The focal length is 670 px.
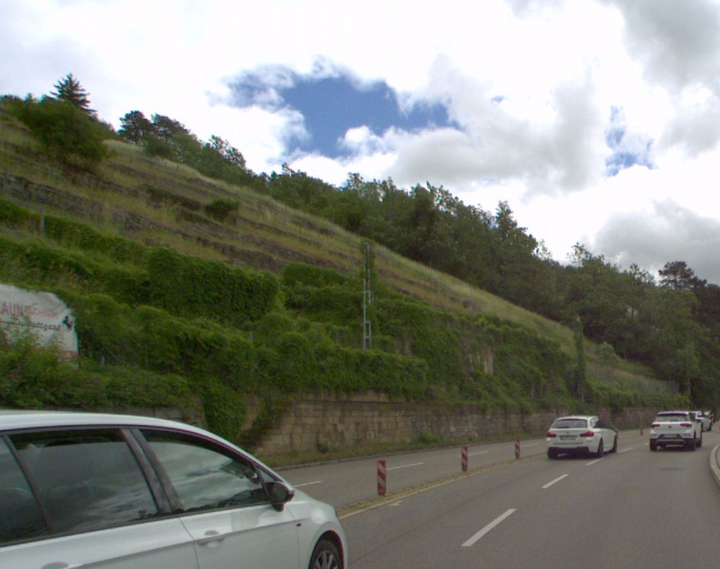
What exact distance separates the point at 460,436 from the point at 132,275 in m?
16.3

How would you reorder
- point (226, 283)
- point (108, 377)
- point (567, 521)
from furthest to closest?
point (226, 283), point (108, 377), point (567, 521)

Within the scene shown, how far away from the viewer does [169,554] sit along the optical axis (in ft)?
11.4

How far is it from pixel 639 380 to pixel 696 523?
65.2 metres

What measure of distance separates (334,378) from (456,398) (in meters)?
11.2

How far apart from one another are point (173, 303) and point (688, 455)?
1729 centimetres

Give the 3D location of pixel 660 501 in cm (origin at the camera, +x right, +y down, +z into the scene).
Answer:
(482, 346, 987)

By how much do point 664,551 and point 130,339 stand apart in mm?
16902

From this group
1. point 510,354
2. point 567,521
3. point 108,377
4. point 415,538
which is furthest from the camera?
point 510,354

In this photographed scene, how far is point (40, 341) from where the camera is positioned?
1729 centimetres

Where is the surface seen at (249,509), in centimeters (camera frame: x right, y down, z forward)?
(-65, 136, 433)

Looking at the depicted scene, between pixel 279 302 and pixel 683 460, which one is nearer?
pixel 683 460

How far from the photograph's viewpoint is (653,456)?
20.0m

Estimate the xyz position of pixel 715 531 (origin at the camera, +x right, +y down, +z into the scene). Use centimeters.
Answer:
(431, 297, 718)

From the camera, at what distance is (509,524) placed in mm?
8503

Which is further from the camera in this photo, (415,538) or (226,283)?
(226,283)

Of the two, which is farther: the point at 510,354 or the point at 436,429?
the point at 510,354

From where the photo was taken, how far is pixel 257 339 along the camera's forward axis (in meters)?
25.9

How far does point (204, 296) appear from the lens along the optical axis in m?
25.5

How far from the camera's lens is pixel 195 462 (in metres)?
4.07

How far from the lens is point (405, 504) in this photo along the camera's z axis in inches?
444

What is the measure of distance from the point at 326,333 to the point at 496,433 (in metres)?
13.6

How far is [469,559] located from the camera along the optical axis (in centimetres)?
665
